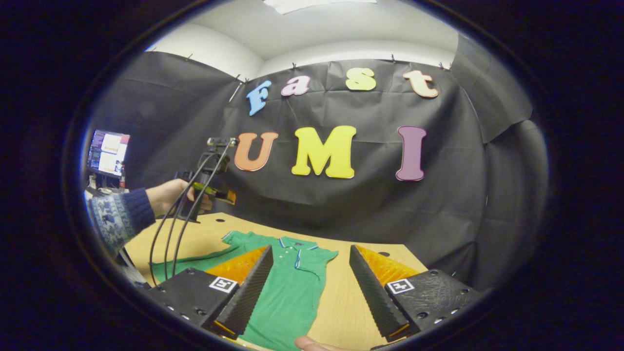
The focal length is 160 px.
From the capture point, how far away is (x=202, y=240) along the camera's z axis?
49.8 cm

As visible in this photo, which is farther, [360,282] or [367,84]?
[367,84]

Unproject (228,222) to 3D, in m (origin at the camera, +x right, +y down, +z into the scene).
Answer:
(-0.503, 0.276, 0.790)

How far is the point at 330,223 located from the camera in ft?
2.597

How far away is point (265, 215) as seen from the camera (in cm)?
89.7

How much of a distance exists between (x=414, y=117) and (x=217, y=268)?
955 mm

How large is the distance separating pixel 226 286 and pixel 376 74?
1.198 metres

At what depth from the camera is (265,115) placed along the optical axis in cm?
99.9

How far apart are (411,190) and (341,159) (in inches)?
15.62

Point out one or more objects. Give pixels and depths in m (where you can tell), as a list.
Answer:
- monitor (108, 153)
- shirt (287, 293): 0.309 m

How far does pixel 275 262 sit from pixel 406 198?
0.657 m

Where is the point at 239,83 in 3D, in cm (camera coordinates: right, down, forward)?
(-77.3, -114.9, 117.6)

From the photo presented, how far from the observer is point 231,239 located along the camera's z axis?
568 mm

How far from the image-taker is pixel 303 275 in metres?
0.403

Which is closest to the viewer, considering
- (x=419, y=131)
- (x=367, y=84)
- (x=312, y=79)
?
(x=419, y=131)

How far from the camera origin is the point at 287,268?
1.431ft

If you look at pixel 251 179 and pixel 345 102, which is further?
pixel 251 179

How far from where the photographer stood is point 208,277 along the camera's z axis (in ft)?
0.203
